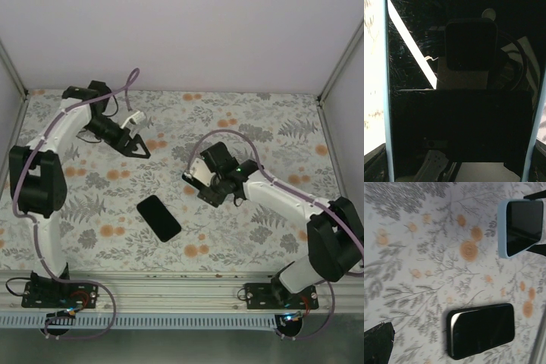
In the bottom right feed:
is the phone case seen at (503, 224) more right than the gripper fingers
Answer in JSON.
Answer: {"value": true}
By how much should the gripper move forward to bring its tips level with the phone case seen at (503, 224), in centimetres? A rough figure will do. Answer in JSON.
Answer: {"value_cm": 13}
